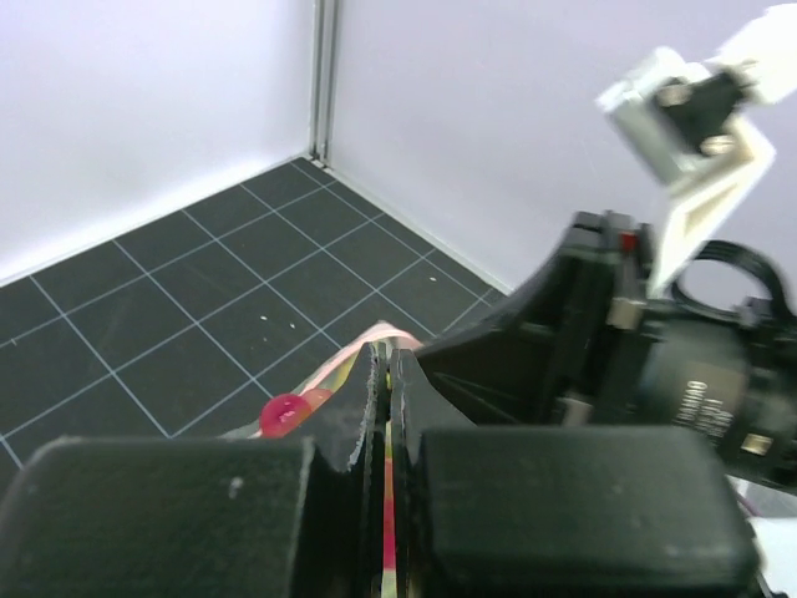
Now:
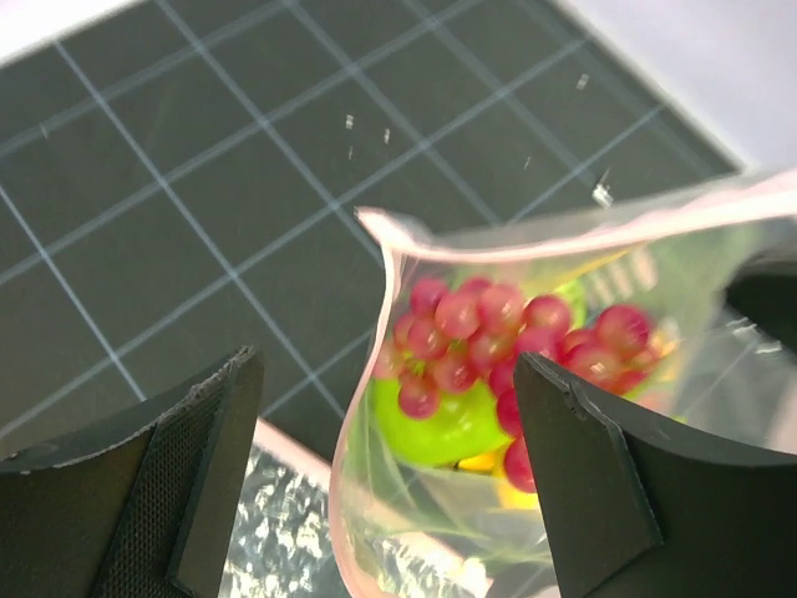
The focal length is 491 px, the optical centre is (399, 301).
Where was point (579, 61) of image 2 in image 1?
[430, 265]
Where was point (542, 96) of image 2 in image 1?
[405, 290]
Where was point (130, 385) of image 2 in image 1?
hidden
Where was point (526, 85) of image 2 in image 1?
[393, 284]
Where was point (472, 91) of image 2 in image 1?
[354, 291]
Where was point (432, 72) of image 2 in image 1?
[324, 280]
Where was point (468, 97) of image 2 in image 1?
[352, 295]
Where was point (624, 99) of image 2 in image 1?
[463, 288]
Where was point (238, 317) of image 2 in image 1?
hidden
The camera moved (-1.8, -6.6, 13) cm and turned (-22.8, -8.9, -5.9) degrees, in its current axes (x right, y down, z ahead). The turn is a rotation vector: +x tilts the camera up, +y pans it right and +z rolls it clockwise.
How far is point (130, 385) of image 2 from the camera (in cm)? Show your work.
Same point in image 1: hidden, so can't triangulate
Estimated depth ~ 36.8 cm
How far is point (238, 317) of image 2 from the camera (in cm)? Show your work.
Same point in image 1: hidden, so can't triangulate
Estimated depth ~ 39.2 cm
